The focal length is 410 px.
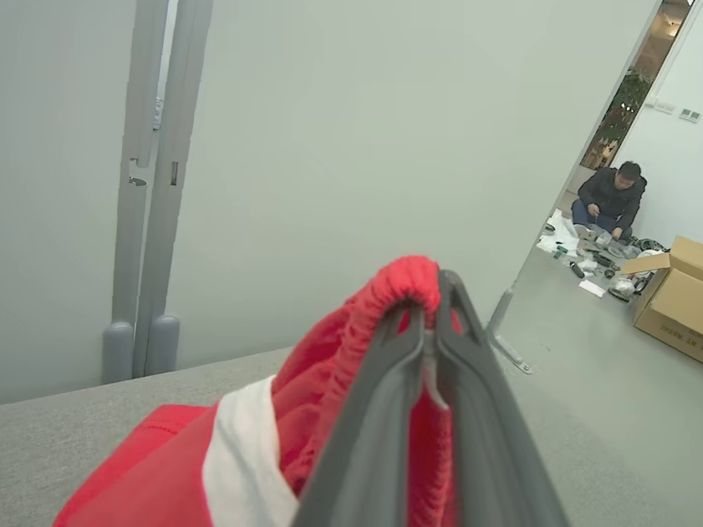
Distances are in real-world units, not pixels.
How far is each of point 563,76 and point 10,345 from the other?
3.759 feet

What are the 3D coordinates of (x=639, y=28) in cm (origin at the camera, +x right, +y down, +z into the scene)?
(72.4, -59.9, 92.3)

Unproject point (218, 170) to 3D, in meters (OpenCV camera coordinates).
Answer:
(-0.194, -0.138, 0.636)

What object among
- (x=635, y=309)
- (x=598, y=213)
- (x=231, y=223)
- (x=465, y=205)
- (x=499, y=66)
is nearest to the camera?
(x=231, y=223)

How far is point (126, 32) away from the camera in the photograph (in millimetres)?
492

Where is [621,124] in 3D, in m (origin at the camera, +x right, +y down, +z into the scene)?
(2.632, -1.369, 3.652)

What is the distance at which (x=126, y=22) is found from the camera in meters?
0.488

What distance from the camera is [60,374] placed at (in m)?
0.667

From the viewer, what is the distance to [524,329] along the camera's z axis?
6.502 feet

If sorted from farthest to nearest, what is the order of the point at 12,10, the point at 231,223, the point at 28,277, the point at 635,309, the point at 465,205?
the point at 635,309 → the point at 465,205 → the point at 231,223 → the point at 28,277 → the point at 12,10

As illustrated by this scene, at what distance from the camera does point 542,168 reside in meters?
1.037

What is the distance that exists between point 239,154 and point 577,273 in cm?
295.6

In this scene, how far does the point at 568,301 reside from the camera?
8.071ft

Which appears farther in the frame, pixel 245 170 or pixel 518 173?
pixel 518 173

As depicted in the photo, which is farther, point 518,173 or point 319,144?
point 518,173

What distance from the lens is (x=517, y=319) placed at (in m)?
2.044

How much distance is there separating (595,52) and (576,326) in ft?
5.596

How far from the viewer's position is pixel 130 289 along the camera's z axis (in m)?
0.660

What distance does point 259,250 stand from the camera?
74.2cm

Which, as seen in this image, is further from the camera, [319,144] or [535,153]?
[535,153]

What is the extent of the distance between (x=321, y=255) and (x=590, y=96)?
81.6cm

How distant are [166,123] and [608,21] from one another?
984 mm

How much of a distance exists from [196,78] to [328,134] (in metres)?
0.214
